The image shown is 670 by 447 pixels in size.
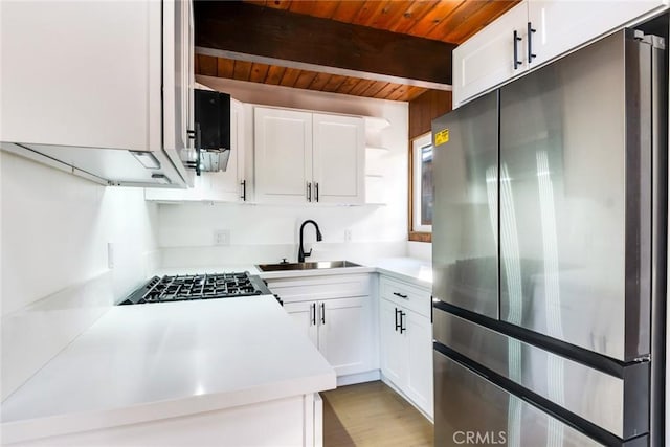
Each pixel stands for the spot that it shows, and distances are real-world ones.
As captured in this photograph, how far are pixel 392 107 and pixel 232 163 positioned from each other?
5.38ft

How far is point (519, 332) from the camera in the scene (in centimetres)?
122

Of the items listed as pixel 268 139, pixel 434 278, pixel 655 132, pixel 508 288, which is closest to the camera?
pixel 655 132

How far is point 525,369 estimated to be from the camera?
1186 mm

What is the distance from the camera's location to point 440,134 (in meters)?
1.63

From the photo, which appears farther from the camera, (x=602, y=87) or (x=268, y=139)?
(x=268, y=139)

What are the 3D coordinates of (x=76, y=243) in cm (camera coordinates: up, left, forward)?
(-6, 77, 101)

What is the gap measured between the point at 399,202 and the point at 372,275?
3.09ft

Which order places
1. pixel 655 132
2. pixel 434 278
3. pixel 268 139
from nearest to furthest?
pixel 655 132
pixel 434 278
pixel 268 139

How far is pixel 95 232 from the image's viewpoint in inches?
45.8

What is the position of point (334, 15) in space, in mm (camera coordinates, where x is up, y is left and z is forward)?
(1191, 3, 1924)

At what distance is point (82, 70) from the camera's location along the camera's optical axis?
0.61m

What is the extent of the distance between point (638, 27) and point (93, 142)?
1562 mm

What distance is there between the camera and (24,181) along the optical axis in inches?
29.4

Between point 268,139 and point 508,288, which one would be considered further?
point 268,139

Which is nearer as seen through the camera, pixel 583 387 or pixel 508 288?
pixel 583 387

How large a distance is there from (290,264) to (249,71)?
1516 mm

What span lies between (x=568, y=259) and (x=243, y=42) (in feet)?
5.97

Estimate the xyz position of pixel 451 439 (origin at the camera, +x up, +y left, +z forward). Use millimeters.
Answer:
(-988, -535, 1542)

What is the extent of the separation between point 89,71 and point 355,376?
8.18 ft

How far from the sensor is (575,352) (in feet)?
3.40

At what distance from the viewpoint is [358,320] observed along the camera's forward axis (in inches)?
99.0

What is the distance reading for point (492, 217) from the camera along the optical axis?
1.32 m
